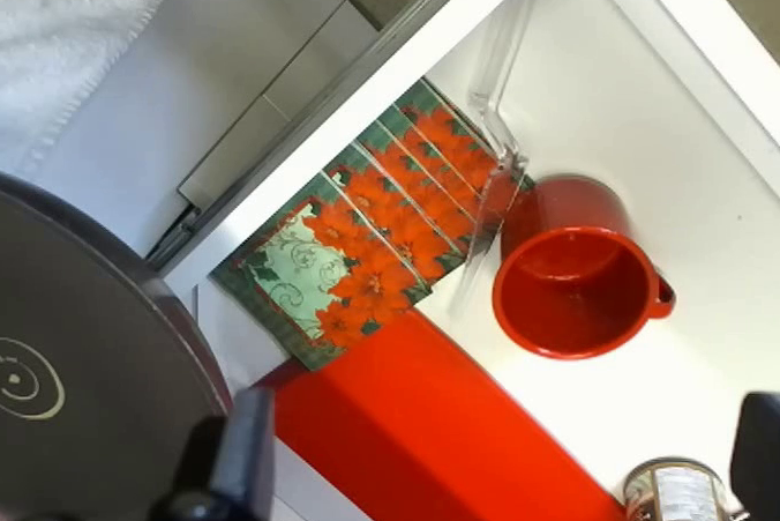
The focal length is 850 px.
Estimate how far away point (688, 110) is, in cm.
50.4
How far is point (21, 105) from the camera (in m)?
0.584
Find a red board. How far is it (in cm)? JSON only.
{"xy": [398, 421], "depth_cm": 67.8}
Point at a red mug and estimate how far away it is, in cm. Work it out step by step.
Location: (583, 288)
Edge pixels: (520, 194), (611, 349)
Span in pixels = √((611 - 520)² + (349 - 194)²) = 180 px
Actual span ≈ 11.4 cm
Depth = focal length · actual span / span in pixels = 850 · 11.4 / 180 = 53.8 cm
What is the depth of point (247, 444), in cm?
13.6
